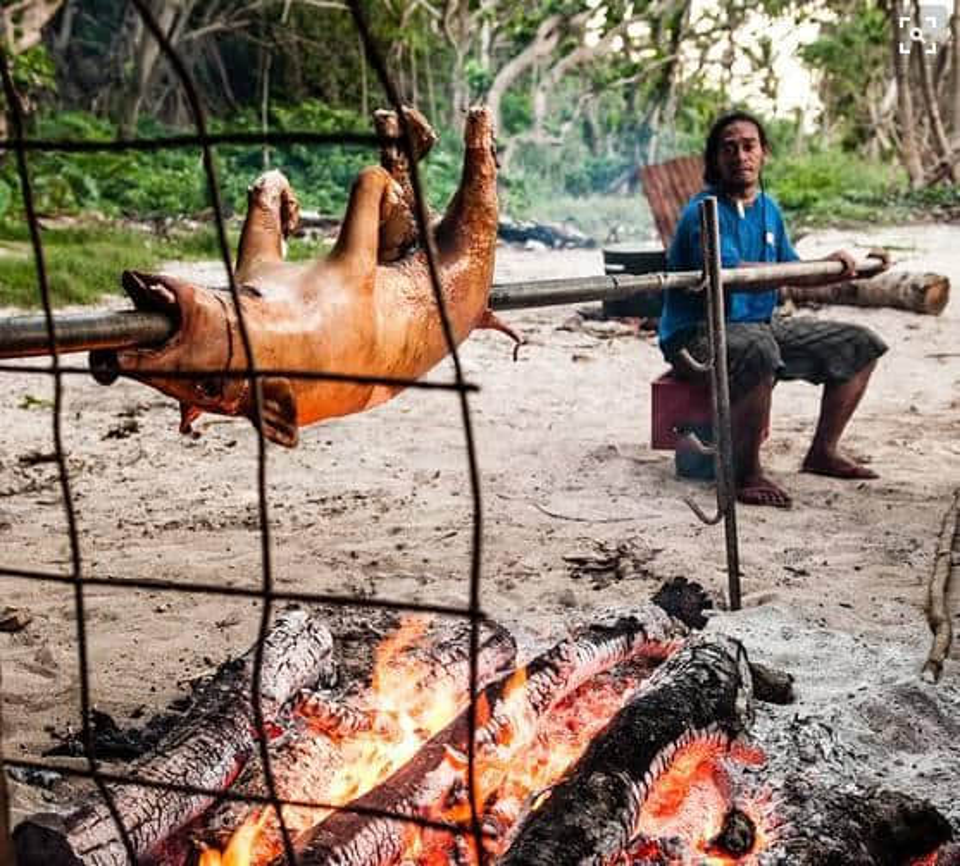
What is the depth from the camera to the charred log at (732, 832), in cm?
251.4
